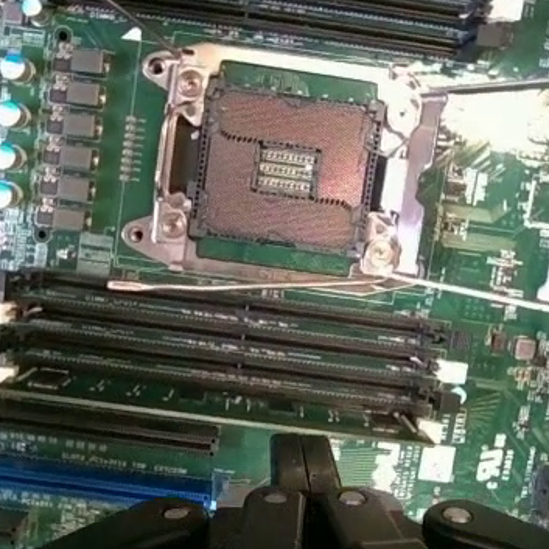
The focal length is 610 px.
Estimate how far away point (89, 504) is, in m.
0.219
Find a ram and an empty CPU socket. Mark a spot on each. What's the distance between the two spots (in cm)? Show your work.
Ram: at (209, 398), depth ≈ 20.0 cm
Empty CPU socket: at (279, 164), depth ≈ 20.5 cm
Gap in the image plane ≈ 8.1 cm
Depth gap = 20.5 - 20.0 = 0.5 cm
Distance = sqrt(gap in the image plane^2 + depth gap^2) = sqrt(8.1^2 + 0.5^2) = 8.1 cm
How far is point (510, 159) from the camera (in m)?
0.207
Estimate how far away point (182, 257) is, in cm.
20.8
